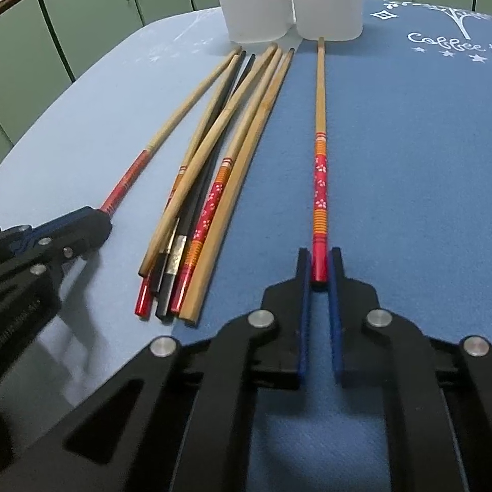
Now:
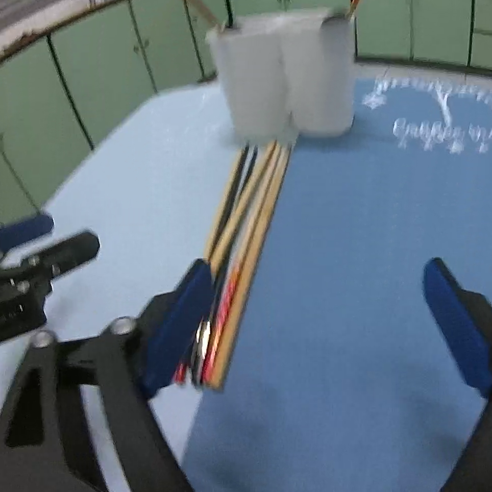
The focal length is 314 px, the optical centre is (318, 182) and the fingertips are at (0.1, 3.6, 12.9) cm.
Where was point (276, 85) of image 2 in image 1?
out of view
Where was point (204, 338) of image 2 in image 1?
[177, 256]
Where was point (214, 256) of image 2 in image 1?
[200, 149]
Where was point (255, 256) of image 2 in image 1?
[250, 152]
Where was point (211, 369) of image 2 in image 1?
[183, 295]
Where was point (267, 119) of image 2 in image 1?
[266, 23]
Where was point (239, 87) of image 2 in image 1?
out of view
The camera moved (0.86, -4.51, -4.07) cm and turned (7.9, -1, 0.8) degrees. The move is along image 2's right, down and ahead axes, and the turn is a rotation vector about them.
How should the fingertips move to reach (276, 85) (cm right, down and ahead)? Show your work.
Same point in image 1: out of view, so can't triangulate
Depth: about 31.6 cm
Right of the camera: about -4.4 cm
Down from the camera: about -10.1 cm
Offset = (right, down, depth) - fingertips = (-4.4, -10.1, 31.6) - (0.1, 3.6, 12.9) = (-4.5, -13.7, 18.7) cm
If I closed now, would that point be between the fingertips? no
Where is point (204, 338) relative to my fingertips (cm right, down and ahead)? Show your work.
Same point in image 1: (177, 256)
Lens distortion: too large to triangulate
Depth: about 16.5 cm
Right of the camera: about -6.9 cm
Down from the camera: about 9.5 cm
Offset = (right, down, depth) - fingertips = (-6.9, 9.5, 16.5) - (0.1, 3.6, 12.9) = (-7.0, 5.9, 3.6) cm
If I closed now, would that point be between the fingertips? no
